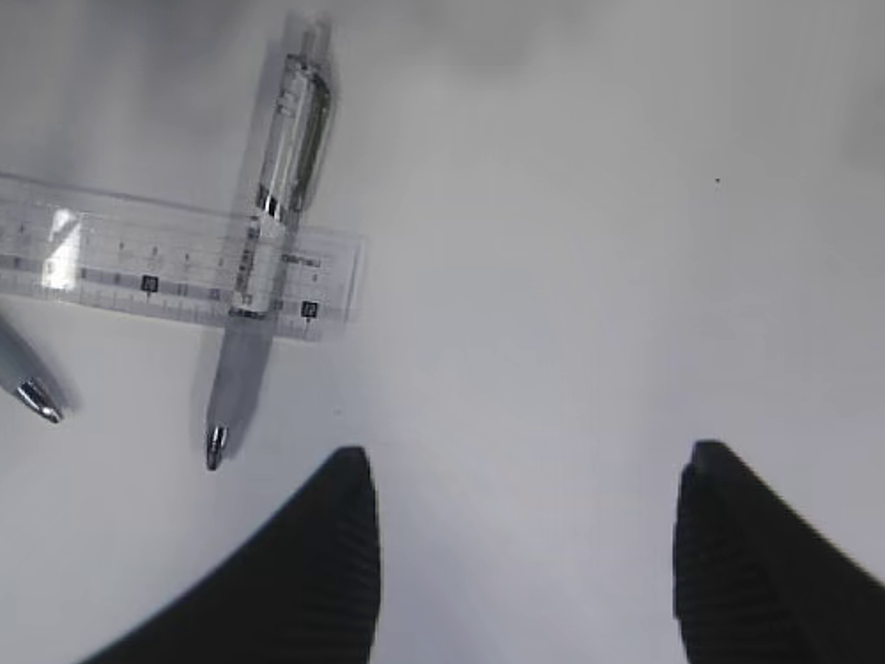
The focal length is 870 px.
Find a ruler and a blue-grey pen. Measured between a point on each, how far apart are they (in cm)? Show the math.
Ruler: pixel (126, 254), depth: about 28.2 cm
Blue-grey pen: pixel (303, 108), depth: about 28.0 cm
Offset in the image plane: about 7.4 cm
Depth offset = 28.2 - 28.0 = 0.2 cm
Distance = sqrt(offset in the image plane^2 + depth offset^2) = sqrt(7.4^2 + 0.2^2) = 7.4 cm
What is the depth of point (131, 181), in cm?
28.6
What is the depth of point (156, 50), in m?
0.283
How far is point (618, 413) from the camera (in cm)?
31.2
